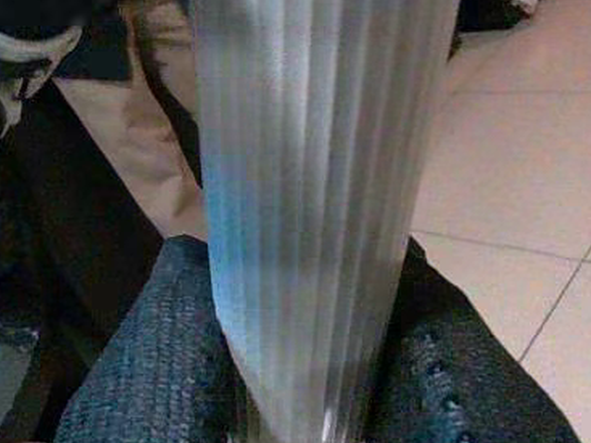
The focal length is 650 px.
Do you think pixel [124, 137] or pixel [324, 171] is closer to the camera?
Answer: pixel [324, 171]
Do you think pixel [411, 149] or pixel [380, 426] is closer to the camera?
Answer: pixel [411, 149]
Do you think pixel [553, 298] or pixel [432, 351] is closer to the camera?
Answer: pixel [432, 351]
i need the depth for pixel [342, 239]
[cm] Just the number.
Answer: 6.1
How far is pixel [411, 149] to pixel [324, 171] (cm)? Just the number.
Answer: 0.9
